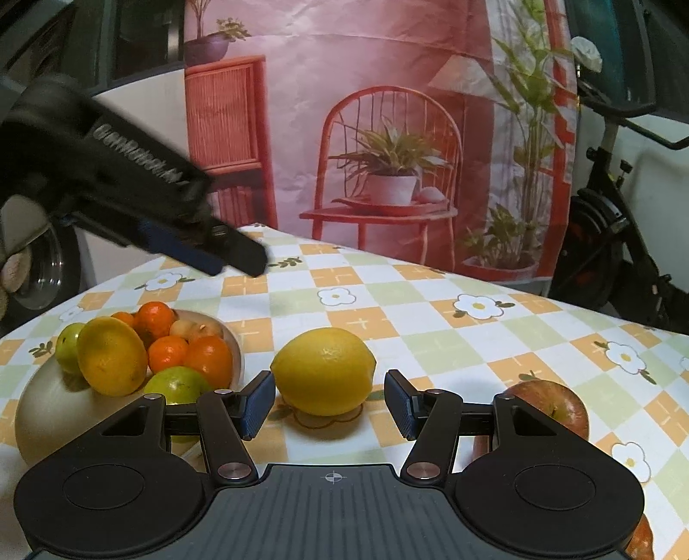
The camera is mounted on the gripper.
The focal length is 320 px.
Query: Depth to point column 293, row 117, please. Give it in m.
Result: Somewhere near 0.691m.
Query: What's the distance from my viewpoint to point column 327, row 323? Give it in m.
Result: The camera is 0.296m from point column 327, row 323.
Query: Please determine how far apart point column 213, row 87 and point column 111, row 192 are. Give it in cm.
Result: The distance is about 73.8cm.
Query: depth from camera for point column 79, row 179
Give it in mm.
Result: 83mm.
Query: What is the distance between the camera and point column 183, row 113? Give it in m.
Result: Point column 183, row 113 sits about 0.864m away.
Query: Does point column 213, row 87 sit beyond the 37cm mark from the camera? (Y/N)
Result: Y
